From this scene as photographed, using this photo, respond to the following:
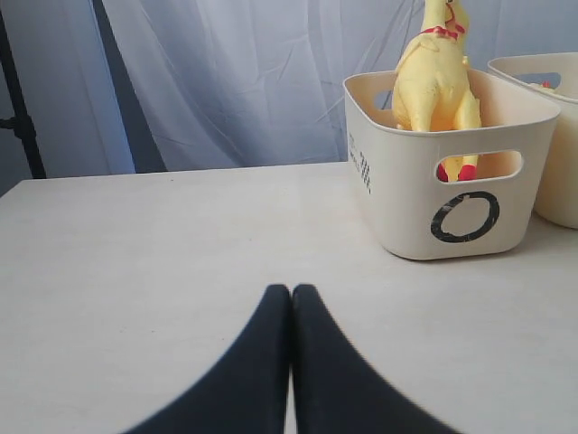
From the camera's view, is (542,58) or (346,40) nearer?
(542,58)

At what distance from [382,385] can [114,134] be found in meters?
1.053

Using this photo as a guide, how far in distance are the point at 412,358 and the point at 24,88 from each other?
0.895 metres

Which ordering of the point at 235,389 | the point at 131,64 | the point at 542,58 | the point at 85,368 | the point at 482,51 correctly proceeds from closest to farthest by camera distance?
the point at 235,389
the point at 85,368
the point at 542,58
the point at 482,51
the point at 131,64

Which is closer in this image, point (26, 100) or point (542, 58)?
point (542, 58)

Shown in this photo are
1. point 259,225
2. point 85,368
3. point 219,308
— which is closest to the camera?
point 85,368

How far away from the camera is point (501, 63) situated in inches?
24.84

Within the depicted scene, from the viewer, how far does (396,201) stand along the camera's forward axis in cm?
43.4

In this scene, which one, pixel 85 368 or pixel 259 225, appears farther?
pixel 259 225

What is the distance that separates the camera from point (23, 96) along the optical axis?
0.769 meters

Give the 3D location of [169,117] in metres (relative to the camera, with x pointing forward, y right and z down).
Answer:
(0.953, -0.254, -0.168)

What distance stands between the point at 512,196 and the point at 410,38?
435 mm

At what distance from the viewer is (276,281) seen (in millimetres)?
447

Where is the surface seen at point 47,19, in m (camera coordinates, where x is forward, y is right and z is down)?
(0.897, -0.480, -0.354)

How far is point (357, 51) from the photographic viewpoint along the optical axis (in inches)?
30.71

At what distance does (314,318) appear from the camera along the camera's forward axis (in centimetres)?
9.6

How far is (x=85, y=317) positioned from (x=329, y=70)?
22.59 inches

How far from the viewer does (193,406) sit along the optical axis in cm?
6.5

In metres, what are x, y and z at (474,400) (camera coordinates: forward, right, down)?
(0.316, 0.131, 0.143)

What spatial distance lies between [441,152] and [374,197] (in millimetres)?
95

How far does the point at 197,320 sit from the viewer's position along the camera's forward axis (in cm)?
40.4

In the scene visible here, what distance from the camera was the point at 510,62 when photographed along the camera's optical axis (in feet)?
2.078

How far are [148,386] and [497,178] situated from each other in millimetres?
345
